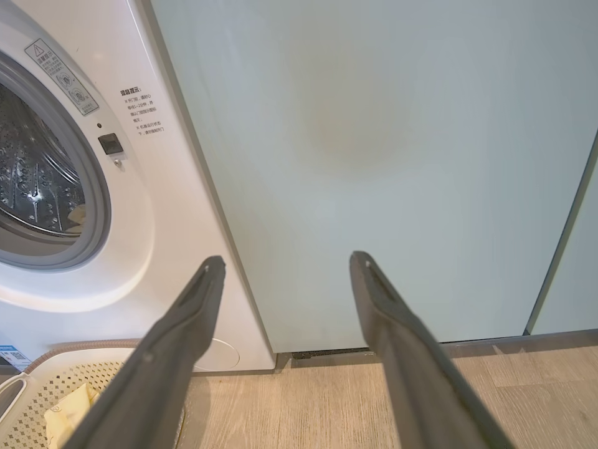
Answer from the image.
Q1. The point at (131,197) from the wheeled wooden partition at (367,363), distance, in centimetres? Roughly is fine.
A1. This photo doesn't show any wheeled wooden partition.

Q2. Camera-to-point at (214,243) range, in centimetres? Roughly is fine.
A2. 40 cm.

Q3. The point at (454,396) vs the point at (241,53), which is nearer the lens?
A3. The point at (454,396).

